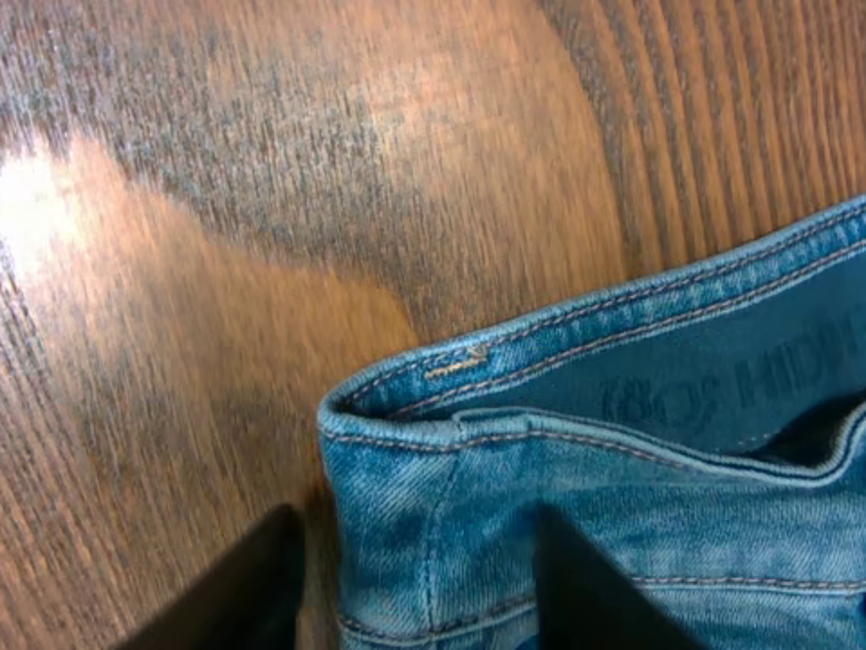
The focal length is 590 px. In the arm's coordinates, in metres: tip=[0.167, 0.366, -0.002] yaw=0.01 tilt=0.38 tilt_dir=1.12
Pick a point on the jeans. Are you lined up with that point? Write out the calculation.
Jeans: at (738, 407)
Where the gripper would land: (415, 531)
Gap right in the picture: about 0.068 m
Gap up in the picture: about 0.015 m
Picture right, in the arm's axes = (cos(yaw), sin(yaw)) = (cos(0.01), sin(0.01)) = (1.000, 0.010)
Picture up, in the arm's axes = (-sin(yaw), cos(yaw)) = (-0.010, 1.000)
Move = gap right * picture right + gap up * picture up = 0.068 * (1.000, 0.010) + 0.015 * (-0.010, 1.000) = (0.068, 0.016) m
Goal = tip + move = (0.167, 0.366) + (0.068, 0.016) = (0.235, 0.382) m
Distance to move = sqrt(0.068^2 + 0.016^2) = 0.070 m
Lined up (within 0.02 m)? 0.070 >= 0.02, so no
